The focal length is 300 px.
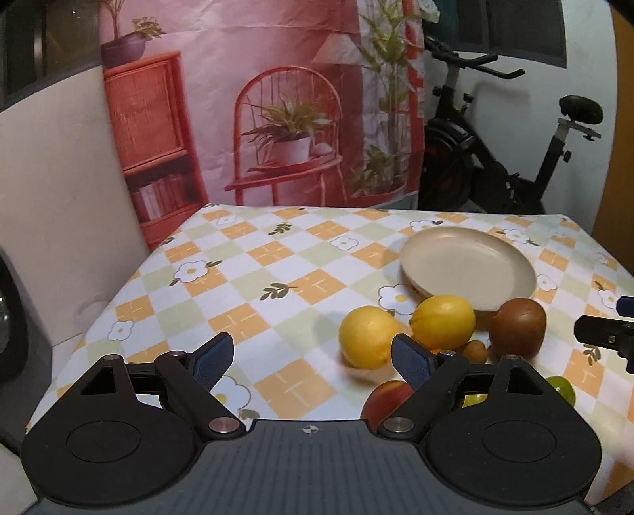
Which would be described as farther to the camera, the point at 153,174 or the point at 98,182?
the point at 98,182

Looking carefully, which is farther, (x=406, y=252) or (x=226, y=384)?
(x=406, y=252)

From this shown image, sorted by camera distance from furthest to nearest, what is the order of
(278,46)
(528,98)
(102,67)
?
(528,98) → (278,46) → (102,67)

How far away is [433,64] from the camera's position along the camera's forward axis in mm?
1134

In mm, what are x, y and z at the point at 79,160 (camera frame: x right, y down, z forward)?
(-823, -382, 759)

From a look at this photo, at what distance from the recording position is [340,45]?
816 mm

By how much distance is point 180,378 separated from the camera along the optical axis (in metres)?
0.080

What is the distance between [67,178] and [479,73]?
1.935 meters

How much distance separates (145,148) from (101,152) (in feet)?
1.164

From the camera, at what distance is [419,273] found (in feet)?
1.231

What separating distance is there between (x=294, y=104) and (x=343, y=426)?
968 mm

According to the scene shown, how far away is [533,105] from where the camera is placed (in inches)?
38.30

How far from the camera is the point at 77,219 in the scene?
83.6cm

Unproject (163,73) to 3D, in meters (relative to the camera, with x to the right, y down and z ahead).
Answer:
(-0.384, -0.505, 0.578)

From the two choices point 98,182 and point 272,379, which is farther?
point 98,182

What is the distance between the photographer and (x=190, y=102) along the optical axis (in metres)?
0.664

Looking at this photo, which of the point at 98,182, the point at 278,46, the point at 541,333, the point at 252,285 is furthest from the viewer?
the point at 98,182

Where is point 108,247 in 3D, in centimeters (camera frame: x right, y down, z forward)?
(-78.9, -8.0, 95.6)

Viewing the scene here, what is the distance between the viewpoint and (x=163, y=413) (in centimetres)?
6.0

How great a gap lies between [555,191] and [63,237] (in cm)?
217.5

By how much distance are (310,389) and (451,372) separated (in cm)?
19.2

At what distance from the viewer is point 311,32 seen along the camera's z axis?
73.9cm

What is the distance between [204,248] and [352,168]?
0.802 meters
